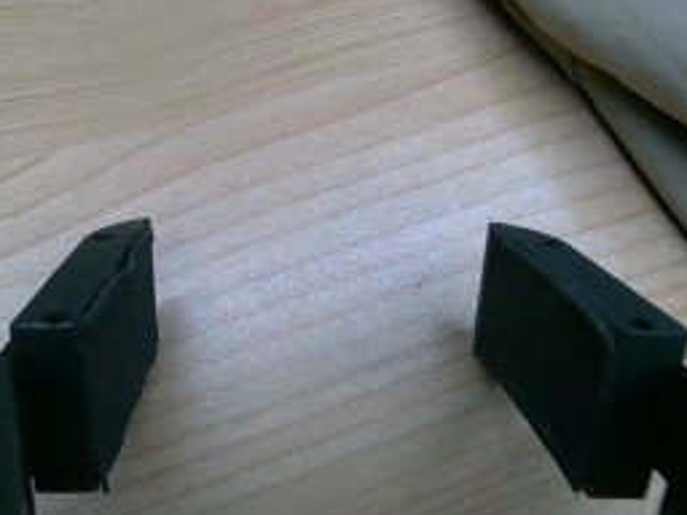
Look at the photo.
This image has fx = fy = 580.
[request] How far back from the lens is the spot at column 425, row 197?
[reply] approx. 12.7 centimeters
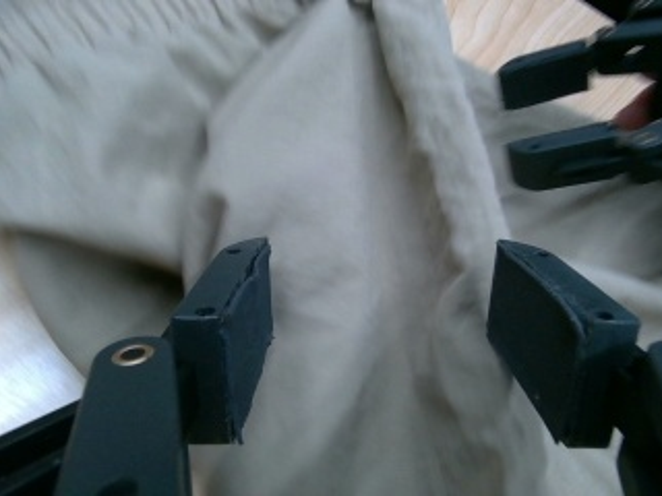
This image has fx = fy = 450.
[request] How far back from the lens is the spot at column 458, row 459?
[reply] approx. 10.1 centimeters
